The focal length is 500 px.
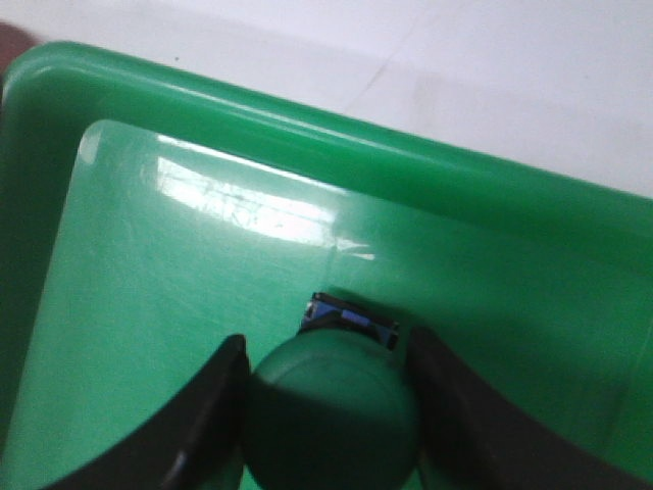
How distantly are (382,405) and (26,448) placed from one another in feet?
0.568

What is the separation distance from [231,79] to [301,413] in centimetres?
13.0

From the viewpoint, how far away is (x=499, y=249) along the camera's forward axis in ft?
0.574

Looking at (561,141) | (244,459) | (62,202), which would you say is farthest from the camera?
(62,202)

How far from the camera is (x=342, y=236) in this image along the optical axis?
0.598 ft

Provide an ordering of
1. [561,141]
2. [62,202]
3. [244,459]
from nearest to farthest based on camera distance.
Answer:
1. [244,459]
2. [561,141]
3. [62,202]

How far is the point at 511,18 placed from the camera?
17.2 centimetres

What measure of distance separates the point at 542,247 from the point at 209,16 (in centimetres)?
14.4

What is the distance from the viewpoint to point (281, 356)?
0.105m

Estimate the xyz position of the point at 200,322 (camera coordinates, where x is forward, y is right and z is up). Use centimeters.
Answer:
(19.0, -4.6, -3.4)

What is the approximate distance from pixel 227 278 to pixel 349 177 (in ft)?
0.197

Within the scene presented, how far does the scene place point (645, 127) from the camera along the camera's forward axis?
167mm

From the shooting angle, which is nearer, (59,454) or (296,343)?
(296,343)

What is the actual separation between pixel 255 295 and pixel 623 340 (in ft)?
0.420

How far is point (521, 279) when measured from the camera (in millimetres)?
174

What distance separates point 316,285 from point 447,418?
0.102 metres

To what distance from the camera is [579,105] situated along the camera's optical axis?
0.554 feet

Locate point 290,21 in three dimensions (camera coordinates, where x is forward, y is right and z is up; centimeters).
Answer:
(18.2, -1.2, 7.6)

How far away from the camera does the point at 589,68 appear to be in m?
0.168

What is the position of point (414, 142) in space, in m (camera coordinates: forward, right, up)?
(0.152, 0.028, 0.027)

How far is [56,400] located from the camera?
0.198m

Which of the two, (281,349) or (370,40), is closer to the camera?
(281,349)

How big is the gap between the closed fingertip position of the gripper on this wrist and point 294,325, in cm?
7.1

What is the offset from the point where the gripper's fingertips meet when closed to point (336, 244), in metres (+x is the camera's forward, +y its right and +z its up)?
(0.066, 0.002, 0.028)

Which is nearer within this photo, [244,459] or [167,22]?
[244,459]

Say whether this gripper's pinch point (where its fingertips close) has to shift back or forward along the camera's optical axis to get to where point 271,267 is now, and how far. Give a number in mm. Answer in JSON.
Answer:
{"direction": "forward", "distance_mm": 70}

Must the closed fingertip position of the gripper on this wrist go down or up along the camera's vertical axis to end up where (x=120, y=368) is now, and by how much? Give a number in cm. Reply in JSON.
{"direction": "down", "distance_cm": 2.0}
